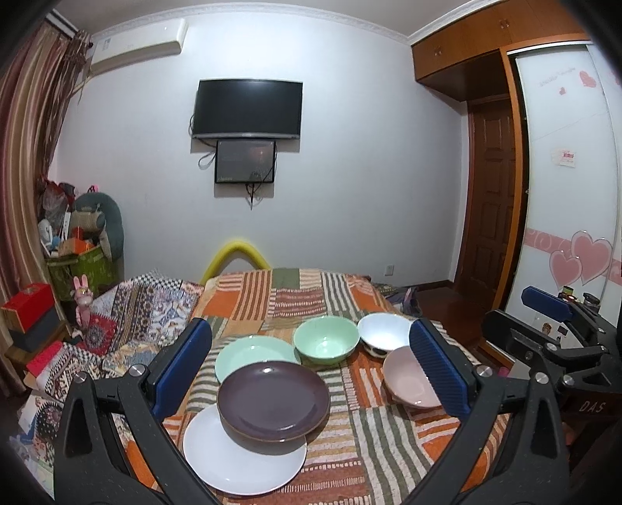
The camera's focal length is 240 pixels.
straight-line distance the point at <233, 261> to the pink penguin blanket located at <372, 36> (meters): Not found
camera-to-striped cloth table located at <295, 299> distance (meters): 0.856
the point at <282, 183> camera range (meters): 1.604
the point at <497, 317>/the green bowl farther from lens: green bowl
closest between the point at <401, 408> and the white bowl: point at <401, 408>
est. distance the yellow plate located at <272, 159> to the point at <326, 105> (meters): Not found
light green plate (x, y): <248, 350>
